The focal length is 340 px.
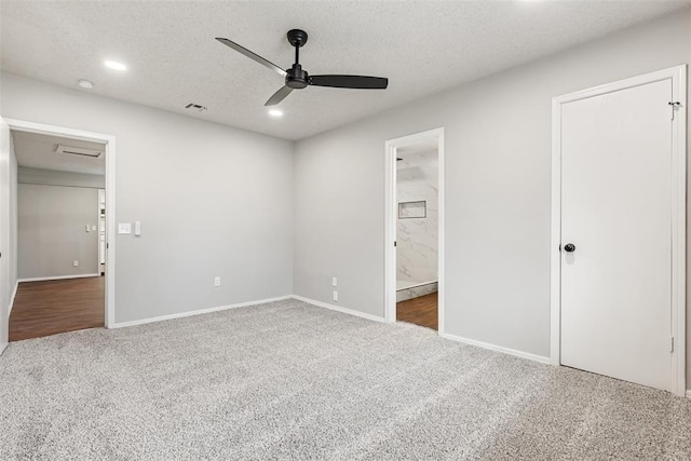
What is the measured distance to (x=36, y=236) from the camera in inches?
280

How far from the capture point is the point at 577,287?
2574 millimetres

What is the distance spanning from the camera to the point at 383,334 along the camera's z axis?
11.5 ft

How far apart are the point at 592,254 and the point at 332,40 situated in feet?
8.12

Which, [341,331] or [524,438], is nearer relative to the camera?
[524,438]

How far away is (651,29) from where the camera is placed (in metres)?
2.27

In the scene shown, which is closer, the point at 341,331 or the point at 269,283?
the point at 341,331

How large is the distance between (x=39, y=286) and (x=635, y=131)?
9.03m

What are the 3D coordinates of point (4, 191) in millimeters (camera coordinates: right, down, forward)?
(-3044, -347, 3043)

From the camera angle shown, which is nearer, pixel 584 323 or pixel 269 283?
pixel 584 323

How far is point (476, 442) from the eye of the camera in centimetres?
171

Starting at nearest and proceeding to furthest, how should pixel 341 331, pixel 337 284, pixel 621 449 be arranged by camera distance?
pixel 621 449 < pixel 341 331 < pixel 337 284

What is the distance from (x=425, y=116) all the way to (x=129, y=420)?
3494 mm

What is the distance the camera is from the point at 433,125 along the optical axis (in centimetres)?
351

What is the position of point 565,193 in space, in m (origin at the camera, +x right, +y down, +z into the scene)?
(1.69, -0.28, 2.62)

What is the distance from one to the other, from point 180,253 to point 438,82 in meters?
3.47

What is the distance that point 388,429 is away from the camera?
1825 mm

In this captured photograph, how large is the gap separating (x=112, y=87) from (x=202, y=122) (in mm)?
1084

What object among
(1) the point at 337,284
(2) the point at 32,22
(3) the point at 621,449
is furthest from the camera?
(1) the point at 337,284

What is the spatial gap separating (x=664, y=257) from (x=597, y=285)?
0.42 metres

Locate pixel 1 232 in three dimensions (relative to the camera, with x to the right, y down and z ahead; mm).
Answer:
(-2958, 19, 2930)

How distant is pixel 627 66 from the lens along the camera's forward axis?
236cm

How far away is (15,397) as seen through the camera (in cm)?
214
